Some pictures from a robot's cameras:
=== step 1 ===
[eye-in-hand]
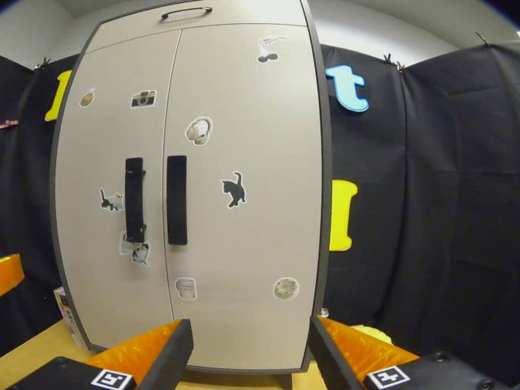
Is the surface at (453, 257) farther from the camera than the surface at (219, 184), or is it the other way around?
the surface at (453, 257)
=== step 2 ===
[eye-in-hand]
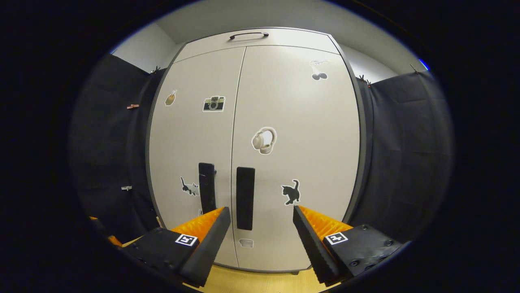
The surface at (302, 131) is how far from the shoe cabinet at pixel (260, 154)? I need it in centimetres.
8.8 cm
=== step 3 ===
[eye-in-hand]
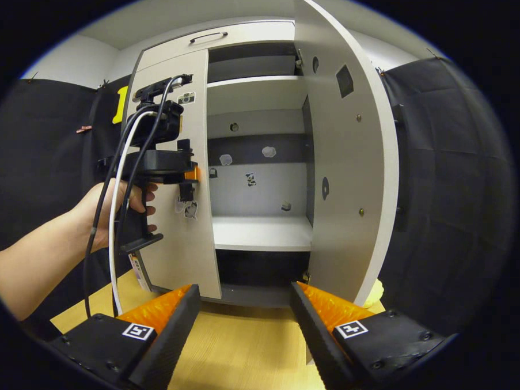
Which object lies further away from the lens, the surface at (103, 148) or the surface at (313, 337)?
the surface at (103, 148)
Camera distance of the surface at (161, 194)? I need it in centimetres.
34.0 cm
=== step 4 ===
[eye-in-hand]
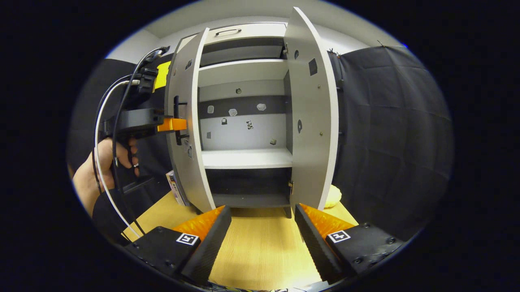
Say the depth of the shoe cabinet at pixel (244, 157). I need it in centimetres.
51.4 cm
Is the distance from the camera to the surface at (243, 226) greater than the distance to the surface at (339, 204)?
no
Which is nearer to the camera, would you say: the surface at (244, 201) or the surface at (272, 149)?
the surface at (244, 201)
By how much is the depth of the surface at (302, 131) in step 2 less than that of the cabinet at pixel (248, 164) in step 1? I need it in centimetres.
13.9 cm
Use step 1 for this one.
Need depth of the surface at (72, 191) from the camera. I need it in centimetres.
35.5 cm
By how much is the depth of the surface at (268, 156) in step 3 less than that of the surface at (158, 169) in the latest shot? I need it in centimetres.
13.9 cm
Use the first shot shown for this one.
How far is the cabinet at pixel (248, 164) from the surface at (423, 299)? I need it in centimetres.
89.6 cm
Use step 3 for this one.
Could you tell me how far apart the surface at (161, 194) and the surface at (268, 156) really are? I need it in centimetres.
36.1 cm
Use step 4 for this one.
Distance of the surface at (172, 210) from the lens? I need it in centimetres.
50.8 cm
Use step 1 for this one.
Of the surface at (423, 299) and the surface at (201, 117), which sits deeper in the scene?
the surface at (423, 299)
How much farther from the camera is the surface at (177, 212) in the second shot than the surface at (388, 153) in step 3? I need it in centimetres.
15.9 cm
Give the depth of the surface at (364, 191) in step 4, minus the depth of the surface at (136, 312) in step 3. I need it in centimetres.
58.7 cm
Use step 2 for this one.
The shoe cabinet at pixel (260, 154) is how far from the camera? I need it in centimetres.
22.9 cm
